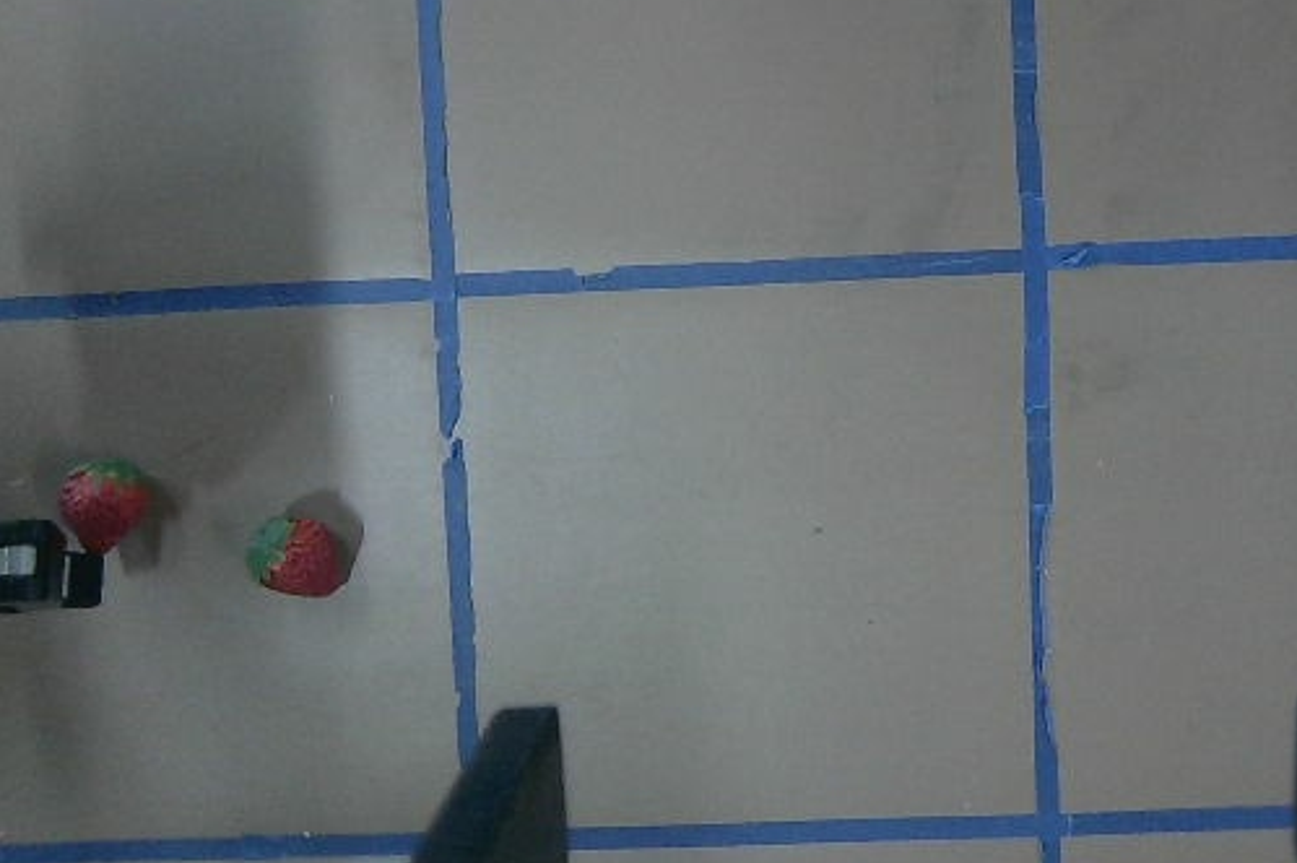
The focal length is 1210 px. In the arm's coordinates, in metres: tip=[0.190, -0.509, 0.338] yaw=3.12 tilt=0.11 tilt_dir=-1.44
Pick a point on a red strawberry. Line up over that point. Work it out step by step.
Red strawberry: at (107, 492)
Where the gripper would land: (884, 443)
Offset right in the picture ≈ -0.311 m
Offset up in the picture ≈ -0.012 m
Picture right, in the arm's axes = (cos(yaw), sin(yaw)) = (cos(3.12), sin(3.12)) = (-1.000, 0.022)
Picture up, in the arm's axes = (-sin(yaw), cos(yaw)) = (-0.022, -1.000)
Move = offset right × picture right + offset up × picture up = -0.311 × (-1.000, 0.022) + (-0.012) × (-0.022, -1.000) = (0.311, 0.005) m
New position = tip + move = (0.190, -0.509) + (0.311, 0.005) = (0.501, -0.504) m
Length of the move = √(0.311² + 0.005²) = 0.311 m
Lined up already (within 0.02 m)? 0.311 ≥ 0.02, so no
